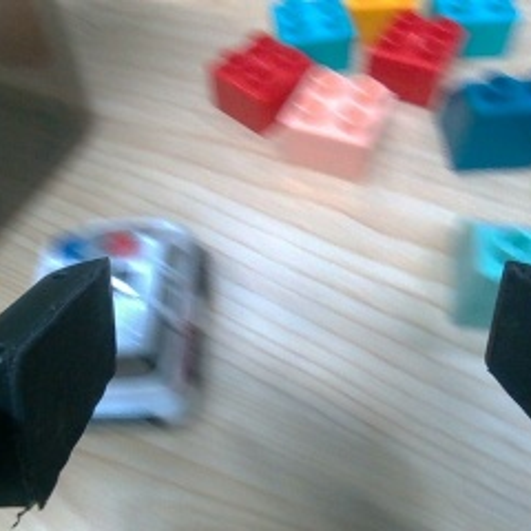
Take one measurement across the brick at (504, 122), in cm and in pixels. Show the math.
Real size: about 3.3 cm
Edge pixels: (502, 73), (506, 168)
Size in pixels = sqrt((506 - 502)^2 + (168 - 73)^2) = 95 px
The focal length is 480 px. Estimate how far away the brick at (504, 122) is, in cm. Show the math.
Distance = focal length * real size / size in pixels = 480 * 3.3 / 95 = 16.7 cm
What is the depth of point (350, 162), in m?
0.172
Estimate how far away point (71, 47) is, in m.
0.243
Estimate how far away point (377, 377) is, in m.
0.136
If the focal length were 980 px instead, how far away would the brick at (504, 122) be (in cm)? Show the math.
Distance = focal length * real size / size in pixels = 980 * 3.3 / 95 = 34.0 cm
